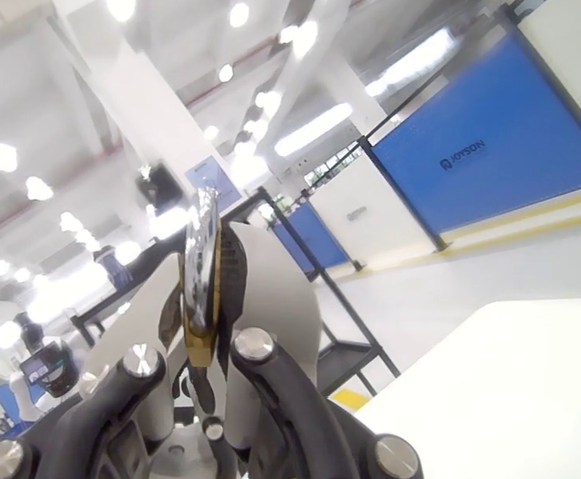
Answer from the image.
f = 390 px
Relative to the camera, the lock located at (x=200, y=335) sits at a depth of 0.11 m.
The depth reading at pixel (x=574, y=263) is 1.95 m.
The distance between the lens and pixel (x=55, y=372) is 2.09 m.
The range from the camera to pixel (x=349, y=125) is 7.32 m.
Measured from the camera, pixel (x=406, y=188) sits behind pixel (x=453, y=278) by 0.44 m.
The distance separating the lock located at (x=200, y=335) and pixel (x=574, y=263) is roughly 2.26 m.
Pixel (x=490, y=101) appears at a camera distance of 2.32 m.
